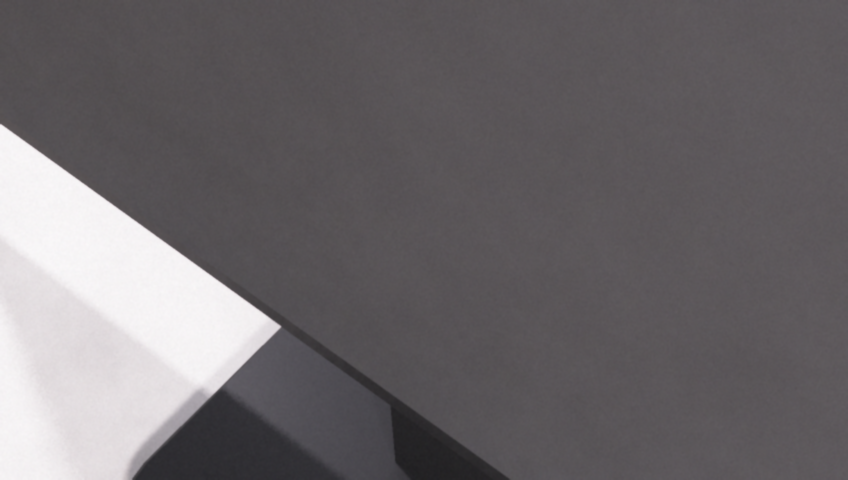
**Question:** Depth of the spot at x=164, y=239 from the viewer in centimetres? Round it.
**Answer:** Around 67 cm.

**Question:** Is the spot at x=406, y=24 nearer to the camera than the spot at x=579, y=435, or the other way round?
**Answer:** The spot at x=406, y=24 is the nearer one.

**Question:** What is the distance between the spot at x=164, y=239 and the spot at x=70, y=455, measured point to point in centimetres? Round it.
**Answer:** Looks like 11 cm.

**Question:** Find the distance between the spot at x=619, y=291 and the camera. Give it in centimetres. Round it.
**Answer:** Around 46 cm.

